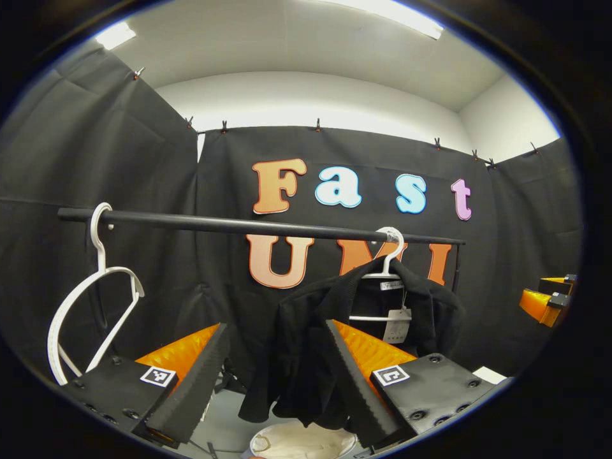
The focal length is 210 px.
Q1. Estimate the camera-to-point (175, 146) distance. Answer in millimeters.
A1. 798 mm

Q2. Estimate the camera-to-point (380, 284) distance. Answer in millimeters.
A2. 346 mm

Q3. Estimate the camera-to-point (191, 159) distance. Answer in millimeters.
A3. 966 mm

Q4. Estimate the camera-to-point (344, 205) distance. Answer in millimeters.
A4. 994 mm

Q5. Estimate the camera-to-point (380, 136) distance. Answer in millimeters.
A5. 1107 mm

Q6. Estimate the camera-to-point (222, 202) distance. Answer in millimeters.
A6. 1032 mm

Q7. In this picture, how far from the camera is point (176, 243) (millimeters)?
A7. 816 mm

